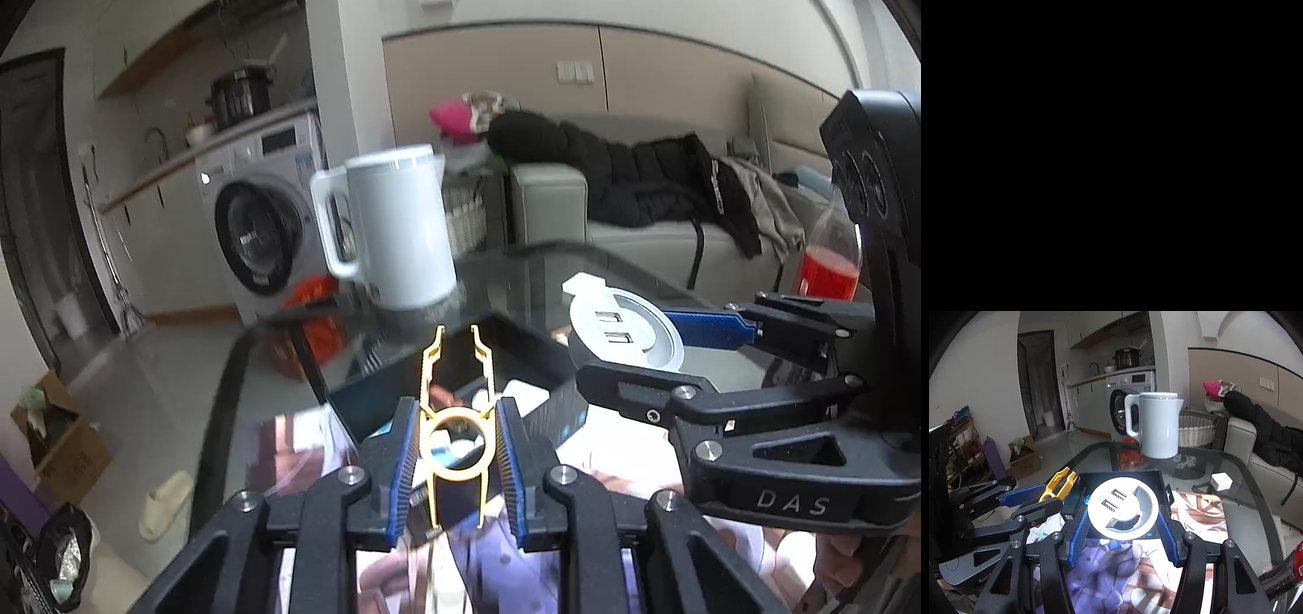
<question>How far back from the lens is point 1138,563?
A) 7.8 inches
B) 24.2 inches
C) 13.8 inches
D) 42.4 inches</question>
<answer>A)</answer>
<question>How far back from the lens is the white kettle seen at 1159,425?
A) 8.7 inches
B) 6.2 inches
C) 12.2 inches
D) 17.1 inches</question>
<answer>D)</answer>
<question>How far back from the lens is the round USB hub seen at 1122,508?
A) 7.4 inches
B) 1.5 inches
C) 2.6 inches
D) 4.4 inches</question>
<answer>D)</answer>
